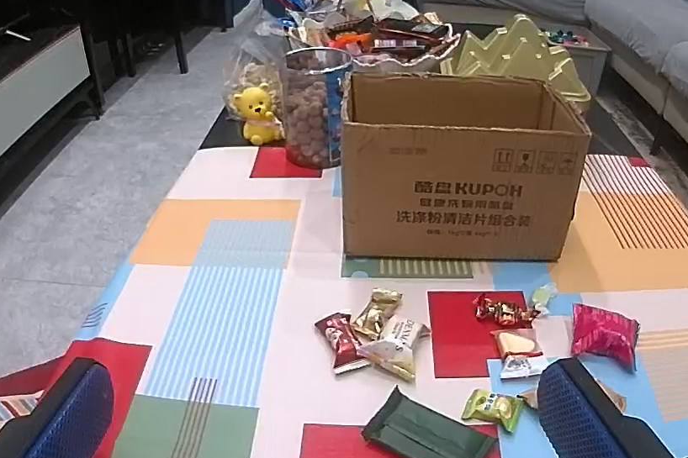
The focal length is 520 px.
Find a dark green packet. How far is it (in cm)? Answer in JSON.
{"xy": [450, 450], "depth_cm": 34.3}
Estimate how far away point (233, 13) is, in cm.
280.2
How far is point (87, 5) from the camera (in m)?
1.70
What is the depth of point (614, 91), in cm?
187.0
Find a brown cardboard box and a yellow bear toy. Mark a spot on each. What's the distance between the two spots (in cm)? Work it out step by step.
Brown cardboard box: at (450, 165), depth ≈ 45.8 cm
Yellow bear toy: at (254, 104), depth ≈ 72.6 cm
Offset across the image ≈ 24.3 cm
Depth offset = 72.6 − 45.8 = 26.8 cm
Distance = √(offset across the image² + depth offset²) = √(24.3² + 26.8²) = 36.2 cm
